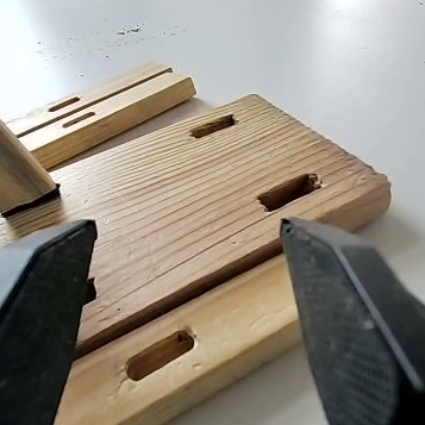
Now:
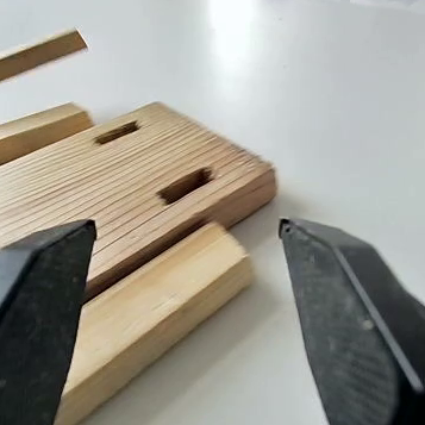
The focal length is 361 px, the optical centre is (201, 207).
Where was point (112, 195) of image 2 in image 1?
[210, 194]
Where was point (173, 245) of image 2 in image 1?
[267, 260]
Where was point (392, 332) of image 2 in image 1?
on the gripper
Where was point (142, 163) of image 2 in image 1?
[244, 162]
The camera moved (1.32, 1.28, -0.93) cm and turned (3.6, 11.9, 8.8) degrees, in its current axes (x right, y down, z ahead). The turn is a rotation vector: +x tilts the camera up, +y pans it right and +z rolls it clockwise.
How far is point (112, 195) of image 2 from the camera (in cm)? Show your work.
Match in image 1: (210, 194)
Lens distortion: small
Without the rotation = (210, 194) rotated by (-3.6, -11.9, -8.8) degrees = (134, 221)
Parallax in y = 221 - 195 = 26 px
Pixels from centre = 221 - 207 = 14 px
Depth = (focal length · move down - pixels from centre · move ahead) / parallax = (361 · 1.28 - 14 · (-0.93)) / 26 = (462.08 - (-13.02)) / 26 = 475.1 / 26 = 18.3 cm
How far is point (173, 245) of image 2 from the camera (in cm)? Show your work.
Match in image 1: (267, 260)
Lens distortion: small
Without the rotation = (267, 260) rotated by (-3.6, -11.9, -8.8) degrees = (201, 277)
Parallax in y = 277 - 245 = 32 px
Pixels from centre = 277 - 207 = 70 px
Depth = (focal length · move down - pixels from centre · move ahead) / parallax = (361 · 1.28 - 70 · (-0.93)) / 32 = (462.08 - (-65.1)) / 32 = 527.18 / 32 = 16.5 cm
